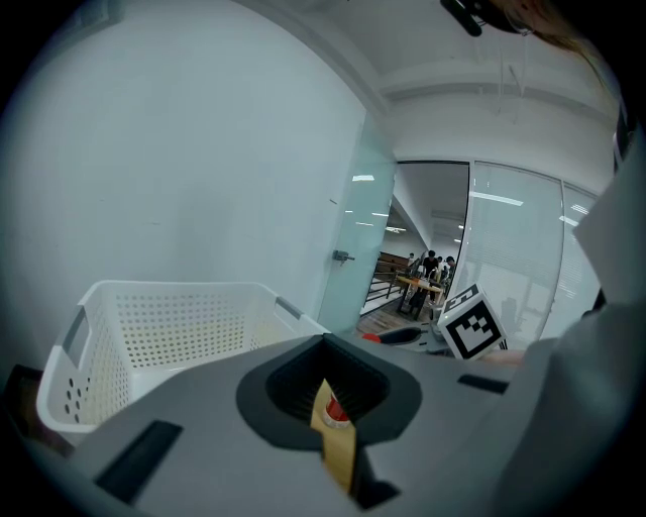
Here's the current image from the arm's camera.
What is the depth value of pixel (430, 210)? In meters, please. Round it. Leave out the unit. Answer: 3.65
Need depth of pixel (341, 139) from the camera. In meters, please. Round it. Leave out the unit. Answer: 1.03
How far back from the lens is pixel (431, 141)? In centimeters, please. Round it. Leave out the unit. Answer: 134
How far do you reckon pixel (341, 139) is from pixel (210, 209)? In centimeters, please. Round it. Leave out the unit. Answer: 108
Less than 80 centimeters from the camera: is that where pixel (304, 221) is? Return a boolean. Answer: False
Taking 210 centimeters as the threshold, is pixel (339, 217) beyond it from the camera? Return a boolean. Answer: False
